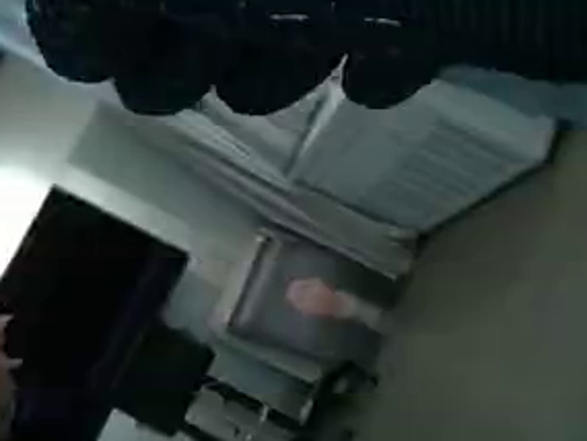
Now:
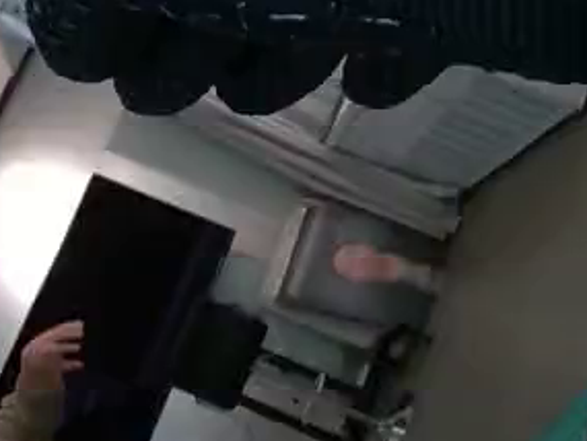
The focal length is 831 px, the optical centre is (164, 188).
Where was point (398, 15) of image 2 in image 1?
on the gripper
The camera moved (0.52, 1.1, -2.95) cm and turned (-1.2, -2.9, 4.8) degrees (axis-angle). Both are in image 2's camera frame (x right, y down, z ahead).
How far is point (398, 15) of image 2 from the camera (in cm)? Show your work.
Match in image 1: it moves with the camera, so can't triangulate
Depth ≈ 7.2 cm
